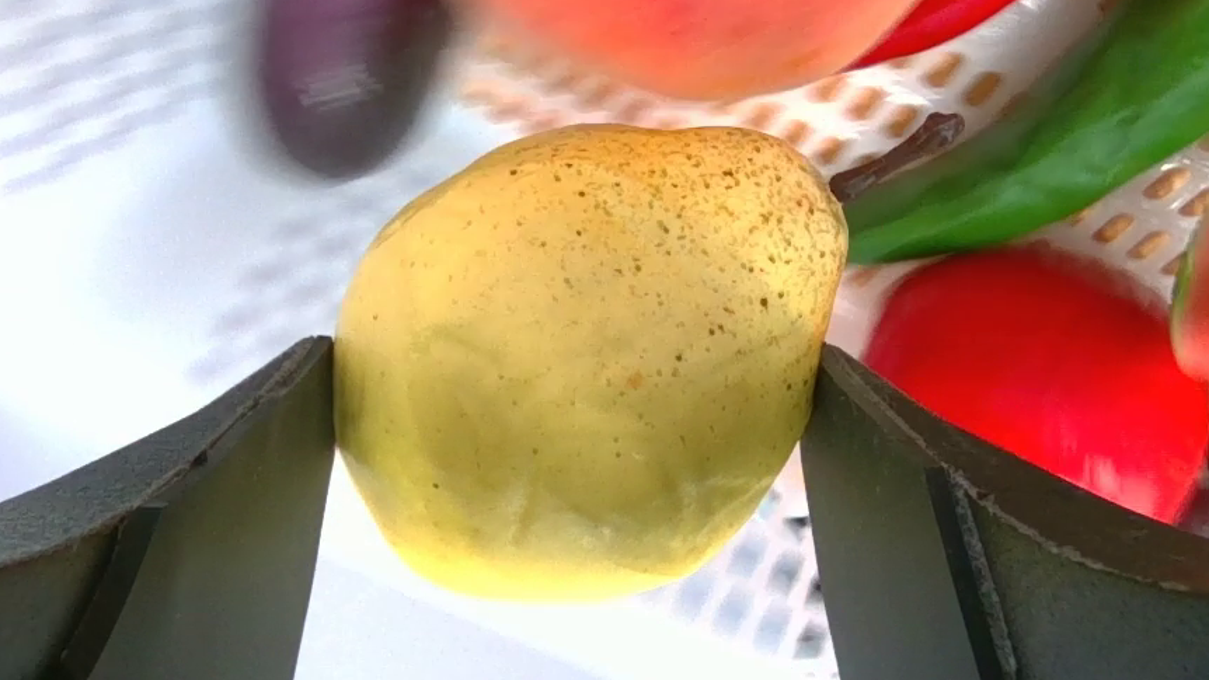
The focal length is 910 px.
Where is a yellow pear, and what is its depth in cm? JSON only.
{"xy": [596, 265], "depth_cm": 11.7}
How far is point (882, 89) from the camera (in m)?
0.201
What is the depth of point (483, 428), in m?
0.117
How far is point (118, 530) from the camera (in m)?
0.074
